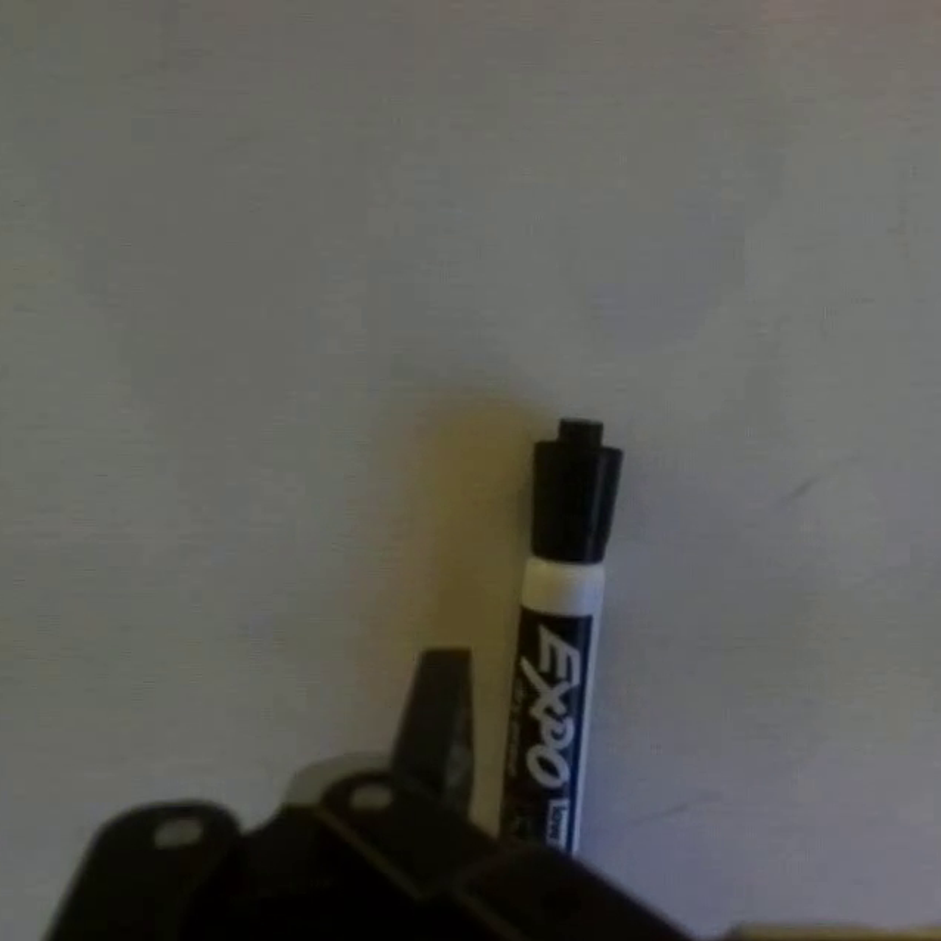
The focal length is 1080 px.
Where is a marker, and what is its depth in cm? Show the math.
Position in the image: (578, 466)
Edges: (518, 629), (595, 638)
Apparent span = √((595 - 518)² + (638 - 629)²) = 78 px
Actual span ≈ 1.6 cm
Distance = focal length · actual span / apparent span = 1080 · 1.6 / 78 = 22.2 cm
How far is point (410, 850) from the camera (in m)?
0.106
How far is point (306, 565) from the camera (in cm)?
23.1
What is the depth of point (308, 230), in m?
0.218
